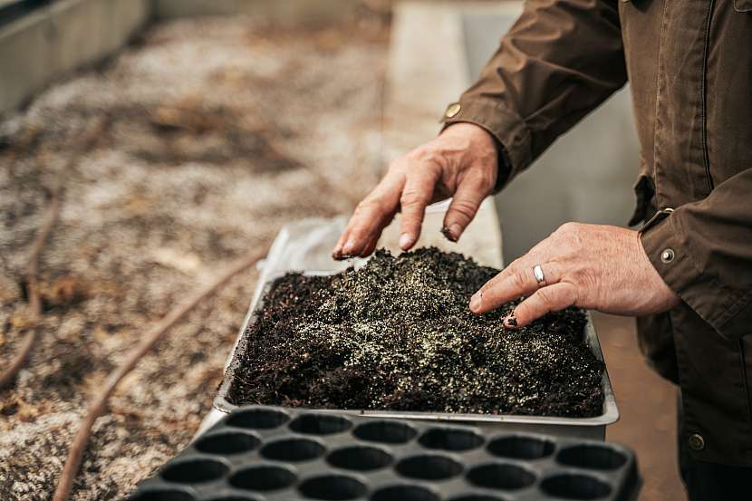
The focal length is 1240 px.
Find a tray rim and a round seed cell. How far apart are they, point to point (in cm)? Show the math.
Tray rim: at (437, 417), depth ≈ 93.0 cm
Round seed cell: at (501, 476), depth ≈ 84.2 cm
Difference in the image plane ≈ 4.8 cm
Depth difference = 93.0 - 84.2 = 8.8 cm
Total distance = √(difference in the image plane² + depth difference²) = √(4.8² + 8.8²) = 10.0 cm
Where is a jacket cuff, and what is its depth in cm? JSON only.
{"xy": [498, 130], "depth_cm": 129.1}
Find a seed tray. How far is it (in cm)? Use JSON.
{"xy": [386, 464], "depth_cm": 85.6}
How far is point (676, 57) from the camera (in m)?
1.126
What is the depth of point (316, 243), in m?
1.454
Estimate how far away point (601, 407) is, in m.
0.981
